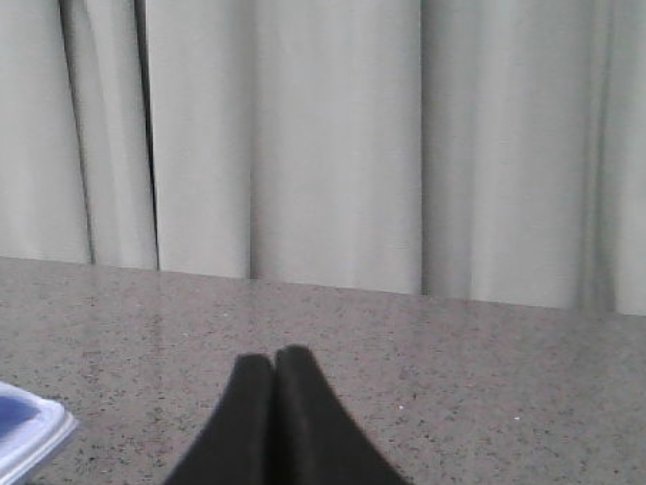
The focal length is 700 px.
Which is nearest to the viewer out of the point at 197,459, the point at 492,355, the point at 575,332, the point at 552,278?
the point at 197,459

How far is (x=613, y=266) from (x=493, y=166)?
0.141 meters

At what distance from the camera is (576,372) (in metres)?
0.529

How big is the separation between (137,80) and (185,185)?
0.361ft

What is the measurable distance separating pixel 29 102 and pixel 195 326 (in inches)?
11.69

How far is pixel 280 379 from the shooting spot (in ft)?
0.334

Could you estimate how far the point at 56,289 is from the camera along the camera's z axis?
2.134ft

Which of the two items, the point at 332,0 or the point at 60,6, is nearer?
the point at 332,0

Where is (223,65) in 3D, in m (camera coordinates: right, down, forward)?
(-0.092, -0.164, 0.637)

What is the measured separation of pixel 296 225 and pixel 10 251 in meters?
0.316

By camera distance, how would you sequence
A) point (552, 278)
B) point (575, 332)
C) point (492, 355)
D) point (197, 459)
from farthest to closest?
point (552, 278)
point (575, 332)
point (492, 355)
point (197, 459)

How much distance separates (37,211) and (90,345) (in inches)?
9.21

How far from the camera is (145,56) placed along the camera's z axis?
0.663 metres

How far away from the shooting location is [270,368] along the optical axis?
0.106m

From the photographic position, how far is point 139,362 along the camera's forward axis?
51.9cm

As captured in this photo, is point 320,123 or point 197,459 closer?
point 197,459

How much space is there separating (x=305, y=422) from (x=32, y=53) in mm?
672

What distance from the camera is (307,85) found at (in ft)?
2.139

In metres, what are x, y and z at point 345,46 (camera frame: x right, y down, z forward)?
(0.020, -0.175, 0.621)

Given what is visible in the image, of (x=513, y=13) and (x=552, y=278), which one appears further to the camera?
(x=552, y=278)

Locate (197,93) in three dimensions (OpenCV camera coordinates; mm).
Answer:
(-117, -139, 644)

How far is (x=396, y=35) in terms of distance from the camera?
60.0 cm

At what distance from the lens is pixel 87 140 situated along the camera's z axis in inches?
27.34
